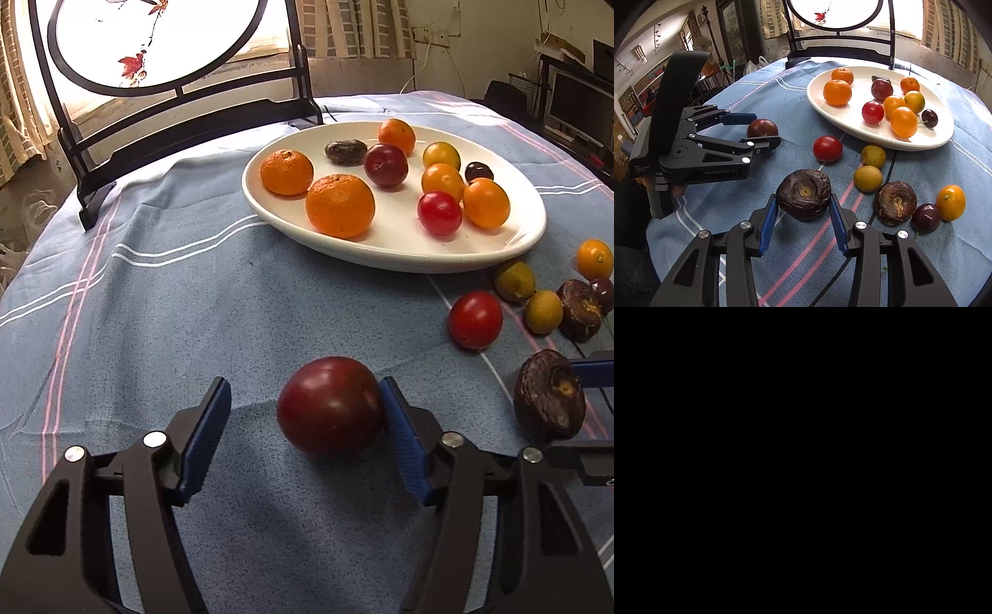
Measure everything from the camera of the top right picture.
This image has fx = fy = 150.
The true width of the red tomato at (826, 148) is 31 mm.
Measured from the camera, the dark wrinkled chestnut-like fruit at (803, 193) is 114 mm away.
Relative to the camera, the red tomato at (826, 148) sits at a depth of 144 mm.
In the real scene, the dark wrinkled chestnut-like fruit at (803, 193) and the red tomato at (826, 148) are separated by 54 mm, point to point.
